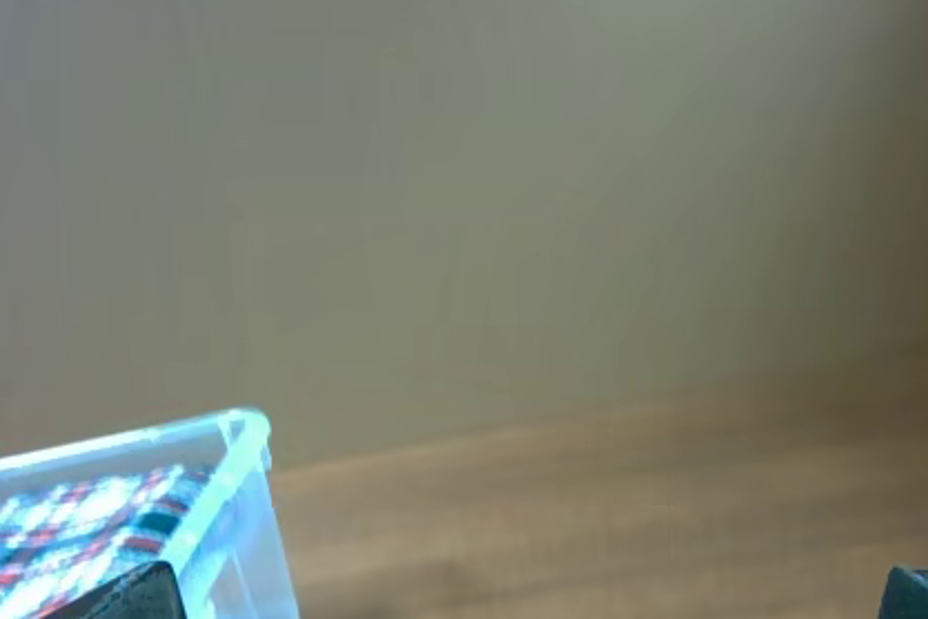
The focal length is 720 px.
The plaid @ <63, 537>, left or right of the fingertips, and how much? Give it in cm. left by 23.6 cm
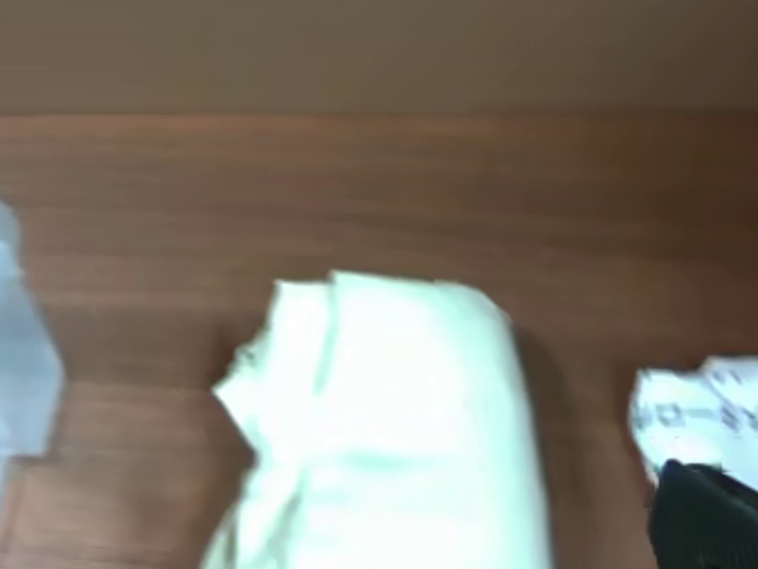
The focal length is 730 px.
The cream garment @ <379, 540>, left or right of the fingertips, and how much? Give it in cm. right by 2.5 cm
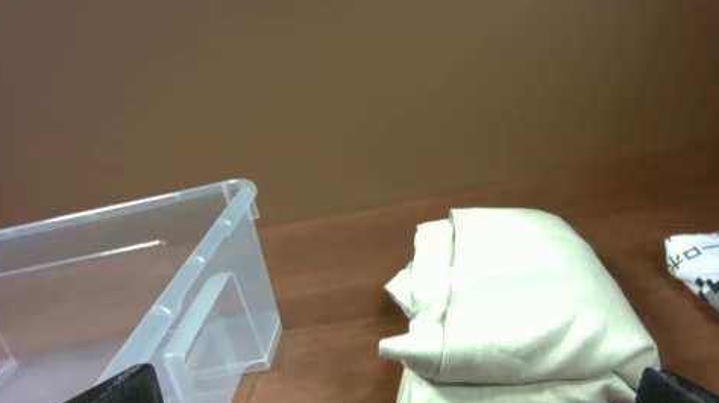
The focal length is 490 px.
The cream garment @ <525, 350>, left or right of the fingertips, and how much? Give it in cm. right by 6.2 cm
